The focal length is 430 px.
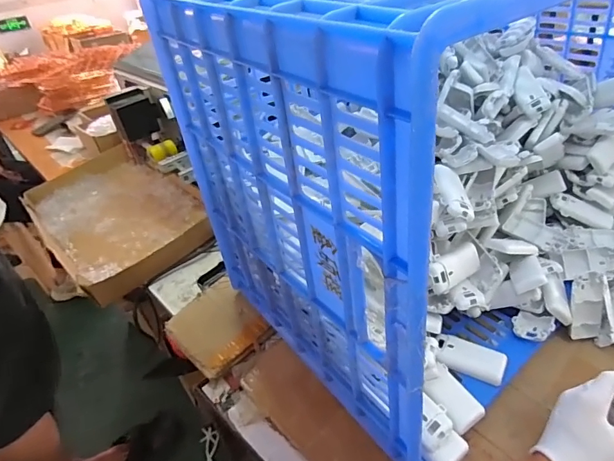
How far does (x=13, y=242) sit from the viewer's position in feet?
5.623

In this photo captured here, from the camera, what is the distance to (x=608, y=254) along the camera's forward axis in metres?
0.571

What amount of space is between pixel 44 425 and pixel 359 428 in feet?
2.937

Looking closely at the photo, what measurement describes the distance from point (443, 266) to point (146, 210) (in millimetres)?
704

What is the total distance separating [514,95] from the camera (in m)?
0.643

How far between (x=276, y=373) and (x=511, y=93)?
551 millimetres

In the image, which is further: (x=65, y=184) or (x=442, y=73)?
(x=65, y=184)

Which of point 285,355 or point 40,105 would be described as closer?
point 285,355

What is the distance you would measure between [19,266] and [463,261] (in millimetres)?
1777

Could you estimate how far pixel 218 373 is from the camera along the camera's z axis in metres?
0.636

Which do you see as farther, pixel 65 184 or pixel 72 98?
pixel 72 98

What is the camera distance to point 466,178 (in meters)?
0.592

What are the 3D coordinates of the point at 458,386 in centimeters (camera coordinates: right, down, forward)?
(18.1, 18.4, 50.3)

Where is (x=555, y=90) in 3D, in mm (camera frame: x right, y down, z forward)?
(396, -222, 625)

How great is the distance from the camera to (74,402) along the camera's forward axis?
1407mm

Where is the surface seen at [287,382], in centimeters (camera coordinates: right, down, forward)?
(-2.2, 19.8, 58.3)

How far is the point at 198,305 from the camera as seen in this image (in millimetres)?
716

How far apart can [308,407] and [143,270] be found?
42.7 cm

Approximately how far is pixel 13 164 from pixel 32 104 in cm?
41.6

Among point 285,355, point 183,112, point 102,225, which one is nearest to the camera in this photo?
point 183,112

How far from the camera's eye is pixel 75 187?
1.130 m

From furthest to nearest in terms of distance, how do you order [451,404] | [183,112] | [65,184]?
[65,184]
[183,112]
[451,404]

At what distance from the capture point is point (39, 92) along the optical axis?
1.626m
